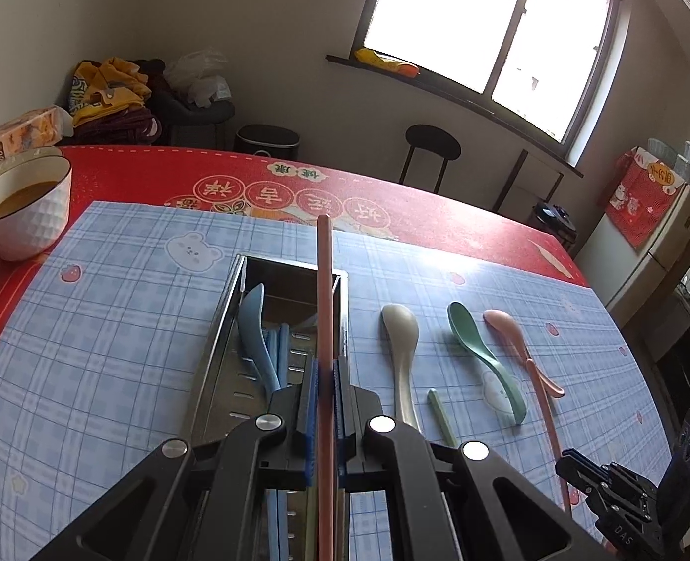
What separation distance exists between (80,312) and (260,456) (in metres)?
0.24

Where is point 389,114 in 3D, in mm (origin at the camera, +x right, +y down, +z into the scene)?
(189, -674, 1106)

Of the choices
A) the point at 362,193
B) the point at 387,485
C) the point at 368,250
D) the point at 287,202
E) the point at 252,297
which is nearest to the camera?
the point at 387,485

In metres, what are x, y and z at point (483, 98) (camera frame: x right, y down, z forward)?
(0.684, -0.873, 1.174)

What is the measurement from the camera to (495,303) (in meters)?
0.38

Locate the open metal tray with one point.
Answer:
(222, 352)

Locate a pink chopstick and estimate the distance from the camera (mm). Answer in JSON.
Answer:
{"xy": [324, 278], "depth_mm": 139}

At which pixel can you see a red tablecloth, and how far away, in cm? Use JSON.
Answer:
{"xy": [127, 173], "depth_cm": 35.6}

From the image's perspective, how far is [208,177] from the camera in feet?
1.32

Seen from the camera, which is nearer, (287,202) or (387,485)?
(387,485)

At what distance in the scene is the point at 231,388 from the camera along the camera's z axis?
0.653 ft

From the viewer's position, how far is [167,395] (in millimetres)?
178

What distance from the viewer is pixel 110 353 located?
7.10 inches

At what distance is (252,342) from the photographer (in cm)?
20.6

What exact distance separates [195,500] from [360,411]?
0.183 ft

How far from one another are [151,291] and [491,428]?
33.4 cm

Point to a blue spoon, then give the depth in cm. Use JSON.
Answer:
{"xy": [254, 332], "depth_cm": 20.8}

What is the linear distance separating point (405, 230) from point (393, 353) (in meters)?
0.23

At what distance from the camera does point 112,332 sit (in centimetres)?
19.3

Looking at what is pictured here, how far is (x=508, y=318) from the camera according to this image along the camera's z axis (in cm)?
32.7

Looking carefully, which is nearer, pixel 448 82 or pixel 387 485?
pixel 387 485
